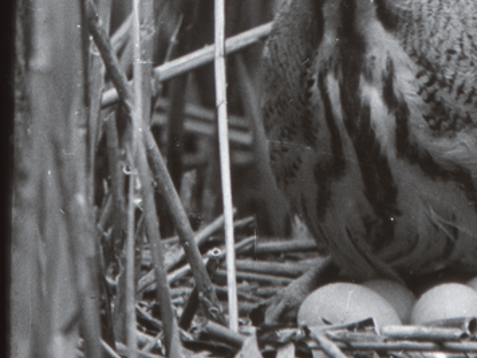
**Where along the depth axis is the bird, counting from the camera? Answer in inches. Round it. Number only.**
35

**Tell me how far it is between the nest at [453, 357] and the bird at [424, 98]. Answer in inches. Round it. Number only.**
6

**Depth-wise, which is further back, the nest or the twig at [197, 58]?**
twig

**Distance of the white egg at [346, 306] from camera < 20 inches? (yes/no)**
no

